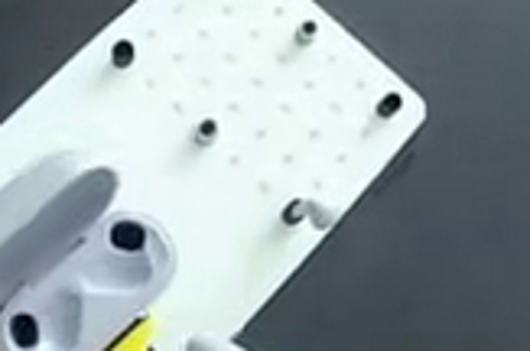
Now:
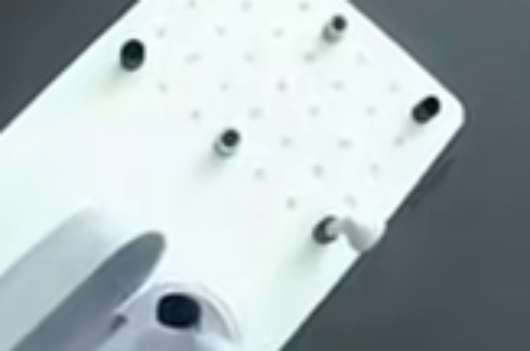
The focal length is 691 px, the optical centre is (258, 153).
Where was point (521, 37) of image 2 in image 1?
[485, 41]
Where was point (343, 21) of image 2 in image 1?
[313, 25]
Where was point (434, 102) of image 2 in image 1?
[396, 98]
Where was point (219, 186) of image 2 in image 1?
[197, 171]
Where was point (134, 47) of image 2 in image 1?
[125, 47]
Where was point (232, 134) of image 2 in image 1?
[210, 125]
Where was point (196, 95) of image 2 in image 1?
[179, 90]
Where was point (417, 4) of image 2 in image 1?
[386, 11]
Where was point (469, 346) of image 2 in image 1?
[429, 324]
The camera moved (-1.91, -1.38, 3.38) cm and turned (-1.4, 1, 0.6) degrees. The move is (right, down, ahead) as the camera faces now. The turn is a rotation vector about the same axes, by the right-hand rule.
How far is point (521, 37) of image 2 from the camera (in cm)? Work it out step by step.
Same point in image 1: (485, 41)
Lens distortion: too large to triangulate
Estimated depth ≈ 36.9 cm
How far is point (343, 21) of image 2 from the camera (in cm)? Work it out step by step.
Same point in image 1: (313, 25)
Lens distortion: small
With the camera's turn undone = (313, 25) rotated by (1.4, -1, -0.6) degrees = (300, 7)
Disparity in x = 300 − 343 = -43 px
Pixels from centre = 300 − 258 = 42 px
Depth = (focal length × move right − pixels from centre × move ahead) / disparity = (691 × (-1.91) − 42 × 3.38) / (-43) = (-1319.81 − 141.96) / (-43) = -1461.77 / (-43) = 34.0 cm
